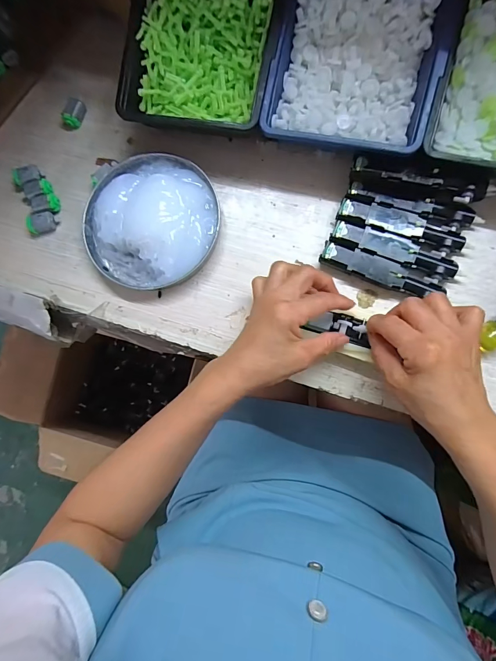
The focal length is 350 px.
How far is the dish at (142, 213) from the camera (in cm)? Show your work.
Edge pixels: (83, 221), (220, 221)
Real span ≈ 14.4 cm
Apparent span = 220 − 83 = 137 px
Depth = focal length × real span / apparent span = 350 × 14.4 / 137 = 36.8 cm
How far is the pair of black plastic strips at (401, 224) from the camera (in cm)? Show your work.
Edge pixels: (340, 206), (465, 242)
Real span ≈ 12.7 cm
Apparent span = √((465 − 340)² + (242 − 206)²) = 130 px
Depth = focal length × real span / apparent span = 350 × 12.7 / 130 = 34.2 cm
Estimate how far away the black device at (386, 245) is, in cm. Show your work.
Edge pixels: (334, 228), (458, 269)
Real span ≈ 12.8 cm
Apparent span = √((458 − 334)² + (269 − 228)²) = 131 px
Depth = focal length × real span / apparent span = 350 × 12.8 / 131 = 34.2 cm
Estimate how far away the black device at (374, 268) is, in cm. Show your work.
Edge pixels: (323, 248), (445, 293)
Real span ≈ 12.6 cm
Apparent span = √((445 − 323)² + (293 − 248)²) = 130 px
Depth = focal length × real span / apparent span = 350 × 12.6 / 130 = 33.9 cm
